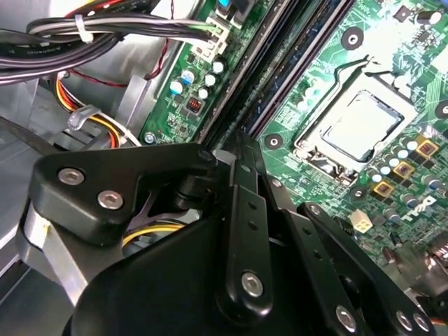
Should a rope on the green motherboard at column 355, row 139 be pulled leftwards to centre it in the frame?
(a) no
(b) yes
b
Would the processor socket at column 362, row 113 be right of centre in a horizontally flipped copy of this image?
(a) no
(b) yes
a
